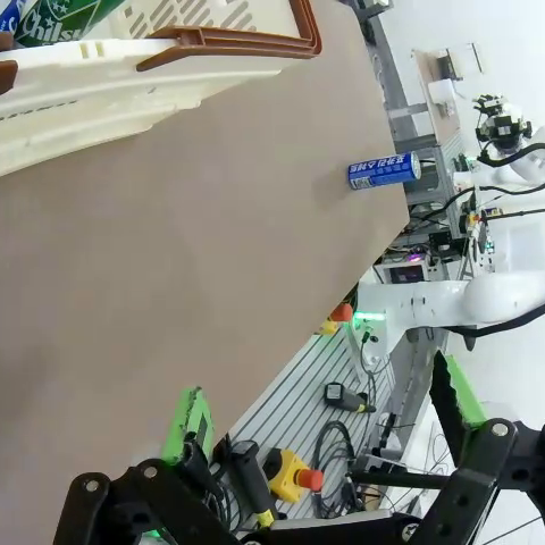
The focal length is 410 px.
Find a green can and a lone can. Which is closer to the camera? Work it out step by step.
Green can: pixel (60, 17), depth ≈ 20.9 cm
Lone can: pixel (384, 170), depth ≈ 70.9 cm
Comparison: 20.9 < 70.9
Answer: green can
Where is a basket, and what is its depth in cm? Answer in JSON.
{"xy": [101, 80], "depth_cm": 15.6}
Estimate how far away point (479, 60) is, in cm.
225.7
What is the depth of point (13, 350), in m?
0.26
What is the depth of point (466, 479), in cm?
7.8
